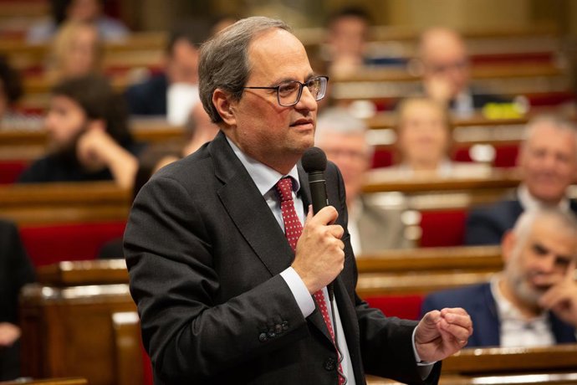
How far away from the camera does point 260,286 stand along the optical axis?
276 cm

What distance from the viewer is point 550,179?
7.21 meters

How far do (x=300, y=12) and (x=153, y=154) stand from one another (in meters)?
11.3

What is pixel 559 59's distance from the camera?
13297 mm

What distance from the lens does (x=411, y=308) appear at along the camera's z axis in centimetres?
553

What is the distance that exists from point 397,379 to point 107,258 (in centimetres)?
293

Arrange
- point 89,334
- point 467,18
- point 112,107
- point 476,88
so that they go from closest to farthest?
point 89,334 → point 112,107 → point 476,88 → point 467,18

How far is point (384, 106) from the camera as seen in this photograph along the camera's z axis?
11.4 meters

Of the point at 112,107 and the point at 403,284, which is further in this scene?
the point at 112,107

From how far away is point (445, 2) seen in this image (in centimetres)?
1472

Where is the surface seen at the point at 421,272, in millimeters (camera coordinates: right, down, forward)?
(387, 233, 5891)

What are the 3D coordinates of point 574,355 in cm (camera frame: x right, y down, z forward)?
(62, 35, 436)

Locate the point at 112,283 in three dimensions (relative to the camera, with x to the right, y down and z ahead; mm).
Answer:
(-461, 238, 5293)

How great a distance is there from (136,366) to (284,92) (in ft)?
6.49

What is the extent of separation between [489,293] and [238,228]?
101 inches

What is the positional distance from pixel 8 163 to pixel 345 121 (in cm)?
240

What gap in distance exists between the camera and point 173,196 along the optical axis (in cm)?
285

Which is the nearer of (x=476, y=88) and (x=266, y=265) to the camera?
(x=266, y=265)

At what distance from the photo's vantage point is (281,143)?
9.43 ft

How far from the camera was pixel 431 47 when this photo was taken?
1066 cm

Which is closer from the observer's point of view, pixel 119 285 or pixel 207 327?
pixel 207 327

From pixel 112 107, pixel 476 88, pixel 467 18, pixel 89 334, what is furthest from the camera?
pixel 467 18

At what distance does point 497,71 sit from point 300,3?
488cm
